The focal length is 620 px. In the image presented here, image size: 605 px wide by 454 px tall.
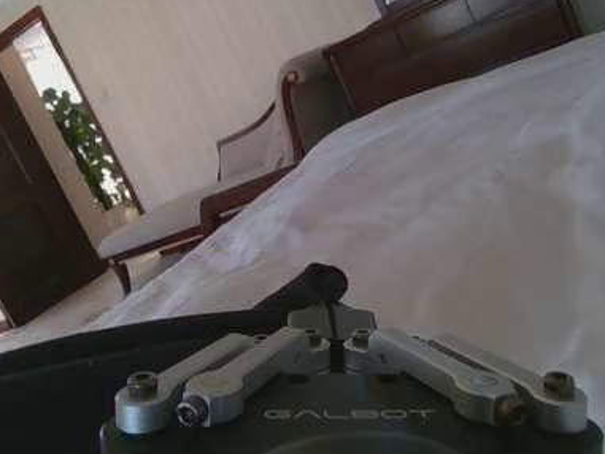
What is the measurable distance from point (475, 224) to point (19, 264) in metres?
4.86

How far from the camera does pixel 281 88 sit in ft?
9.96

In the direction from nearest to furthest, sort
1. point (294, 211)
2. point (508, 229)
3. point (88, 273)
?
point (508, 229) → point (294, 211) → point (88, 273)

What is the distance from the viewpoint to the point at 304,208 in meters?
0.88

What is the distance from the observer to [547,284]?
0.42 metres

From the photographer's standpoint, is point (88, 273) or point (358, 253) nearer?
point (358, 253)

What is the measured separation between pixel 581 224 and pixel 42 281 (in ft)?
16.41

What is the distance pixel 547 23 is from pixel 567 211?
250.8 centimetres

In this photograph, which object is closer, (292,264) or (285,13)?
(292,264)

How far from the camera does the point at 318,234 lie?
0.74 metres

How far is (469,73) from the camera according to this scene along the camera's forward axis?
9.526 ft

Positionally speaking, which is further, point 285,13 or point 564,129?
point 285,13

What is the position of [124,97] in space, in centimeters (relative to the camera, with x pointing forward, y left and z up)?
(440.5, 128.1, 93.4)

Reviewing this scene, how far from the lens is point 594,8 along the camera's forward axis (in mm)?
2987

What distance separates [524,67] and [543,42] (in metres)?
1.74

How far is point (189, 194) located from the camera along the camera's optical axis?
4.24m

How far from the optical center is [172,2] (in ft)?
12.95

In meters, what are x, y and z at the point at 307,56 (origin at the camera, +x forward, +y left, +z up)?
(3.099, -0.024, 0.867)

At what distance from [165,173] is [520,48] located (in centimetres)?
268.8

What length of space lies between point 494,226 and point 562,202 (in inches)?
2.29

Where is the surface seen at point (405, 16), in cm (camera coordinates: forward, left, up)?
(291.3, -49.5, 101.0)

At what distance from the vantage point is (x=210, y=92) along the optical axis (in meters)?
4.10

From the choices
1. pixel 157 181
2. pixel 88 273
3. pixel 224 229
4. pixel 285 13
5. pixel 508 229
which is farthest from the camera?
pixel 88 273
